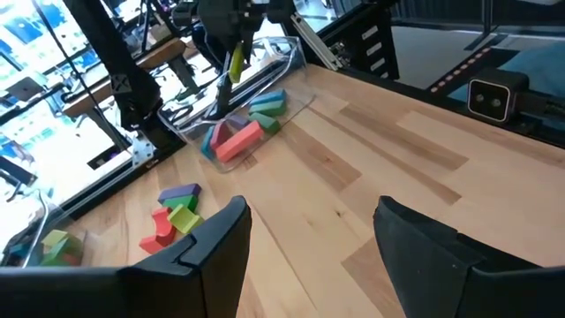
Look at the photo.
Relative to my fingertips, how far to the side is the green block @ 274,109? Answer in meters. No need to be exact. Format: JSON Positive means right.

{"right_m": -0.03}

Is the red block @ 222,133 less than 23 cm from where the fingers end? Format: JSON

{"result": false}

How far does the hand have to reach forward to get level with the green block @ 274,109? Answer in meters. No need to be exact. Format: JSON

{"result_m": 0.43}

